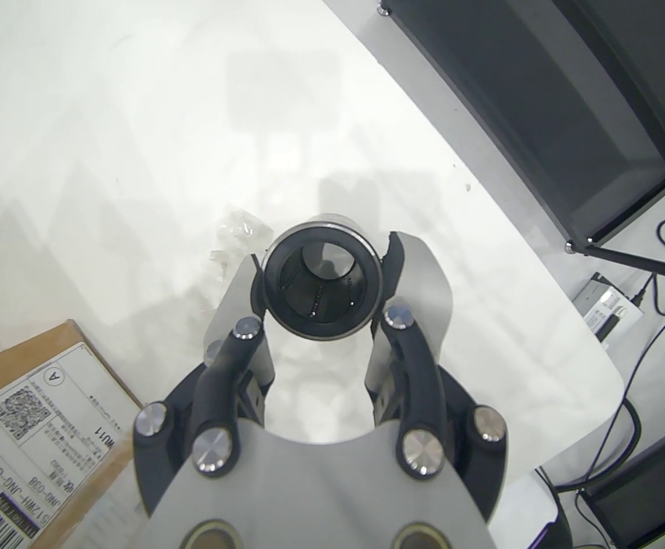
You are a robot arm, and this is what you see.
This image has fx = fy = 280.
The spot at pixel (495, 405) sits 199 mm from the camera.
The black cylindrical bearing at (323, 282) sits 145 mm from the camera.
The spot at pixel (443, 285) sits 94 mm from the camera.
